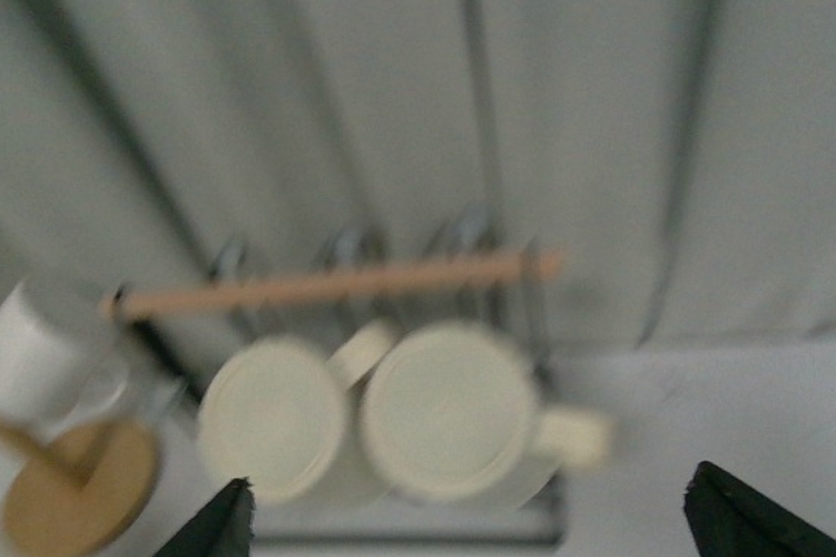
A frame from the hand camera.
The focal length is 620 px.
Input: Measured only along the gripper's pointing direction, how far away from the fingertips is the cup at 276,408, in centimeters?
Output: 14.3 cm.
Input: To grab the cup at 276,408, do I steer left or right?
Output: Left.
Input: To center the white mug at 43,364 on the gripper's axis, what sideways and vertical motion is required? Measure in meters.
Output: Left: 0.207 m / down: 0.113 m.
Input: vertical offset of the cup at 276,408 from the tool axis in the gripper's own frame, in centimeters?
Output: Down: 8.9 cm.
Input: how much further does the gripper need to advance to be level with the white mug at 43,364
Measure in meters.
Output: 0.218 m.
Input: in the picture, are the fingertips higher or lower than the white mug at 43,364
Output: Lower.
